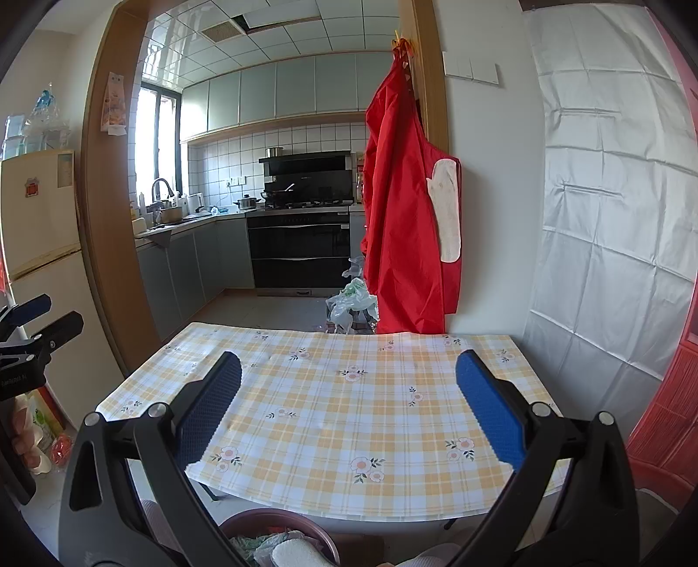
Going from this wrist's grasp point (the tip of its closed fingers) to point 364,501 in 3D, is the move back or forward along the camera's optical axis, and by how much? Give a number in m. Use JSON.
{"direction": "forward", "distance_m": 0.211}

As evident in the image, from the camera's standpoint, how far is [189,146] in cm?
236.0

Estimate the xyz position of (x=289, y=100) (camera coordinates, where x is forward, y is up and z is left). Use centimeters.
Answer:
(202.0, 164.3, 55.4)

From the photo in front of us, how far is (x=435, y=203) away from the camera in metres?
0.689

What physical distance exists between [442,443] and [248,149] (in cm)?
299.0

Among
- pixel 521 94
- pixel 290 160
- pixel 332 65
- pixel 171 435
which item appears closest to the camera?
pixel 171 435

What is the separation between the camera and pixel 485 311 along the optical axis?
2.640ft

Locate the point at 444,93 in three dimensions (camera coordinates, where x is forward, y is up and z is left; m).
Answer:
(0.590, 0.526, -0.266)

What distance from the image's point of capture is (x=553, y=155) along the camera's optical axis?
22.91 inches

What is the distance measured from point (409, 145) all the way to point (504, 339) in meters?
0.686

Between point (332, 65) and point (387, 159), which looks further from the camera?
point (332, 65)

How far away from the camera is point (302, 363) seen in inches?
28.98

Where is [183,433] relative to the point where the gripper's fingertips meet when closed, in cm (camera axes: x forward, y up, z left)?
(-6.8, -1.1, 5.2)

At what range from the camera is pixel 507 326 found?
81.4 cm

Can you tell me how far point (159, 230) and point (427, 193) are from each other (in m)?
1.646

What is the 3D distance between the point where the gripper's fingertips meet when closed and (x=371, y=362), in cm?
64.2

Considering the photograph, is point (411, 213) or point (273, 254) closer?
point (411, 213)

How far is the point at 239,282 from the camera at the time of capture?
94.76 inches

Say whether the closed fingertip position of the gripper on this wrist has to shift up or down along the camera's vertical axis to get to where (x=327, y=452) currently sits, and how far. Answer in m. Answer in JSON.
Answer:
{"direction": "down", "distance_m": 0.306}

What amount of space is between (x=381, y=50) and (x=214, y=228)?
2.251m

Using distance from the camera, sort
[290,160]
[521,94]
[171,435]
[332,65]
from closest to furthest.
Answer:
[171,435]
[521,94]
[332,65]
[290,160]

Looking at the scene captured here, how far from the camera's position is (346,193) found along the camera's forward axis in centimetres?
251.1

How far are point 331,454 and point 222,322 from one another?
5.769ft

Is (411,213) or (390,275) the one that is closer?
(411,213)

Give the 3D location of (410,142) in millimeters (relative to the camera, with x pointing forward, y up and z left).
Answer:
(683, 389, -172)

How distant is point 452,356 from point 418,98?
777 mm

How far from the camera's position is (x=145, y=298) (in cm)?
123.3
